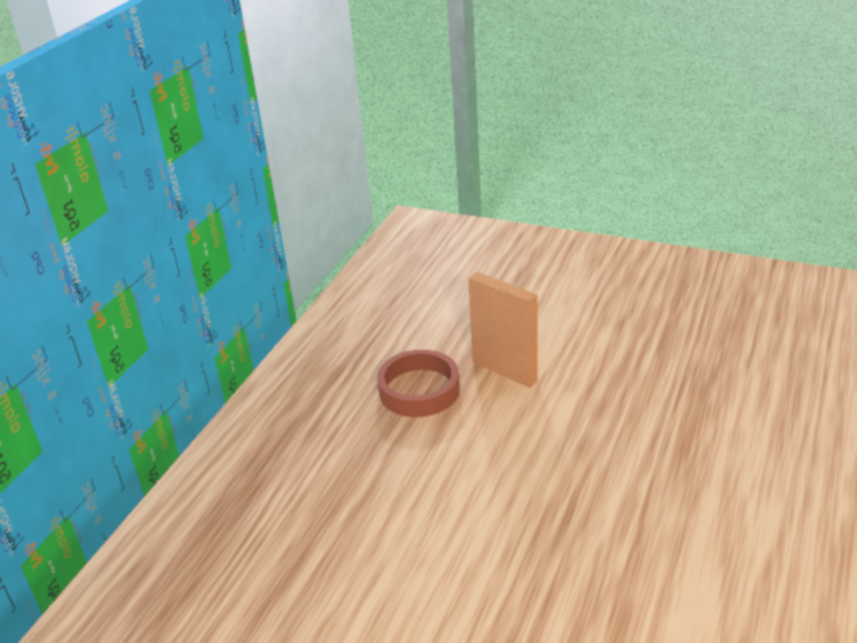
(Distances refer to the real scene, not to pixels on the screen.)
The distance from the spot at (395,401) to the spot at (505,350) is 13.7 centimetres.
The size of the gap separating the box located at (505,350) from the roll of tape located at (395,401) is 3.1 centimetres.
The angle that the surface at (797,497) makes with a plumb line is 90°.
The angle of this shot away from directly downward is 55°.
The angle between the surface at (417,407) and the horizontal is 89°.
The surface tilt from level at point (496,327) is 90°.
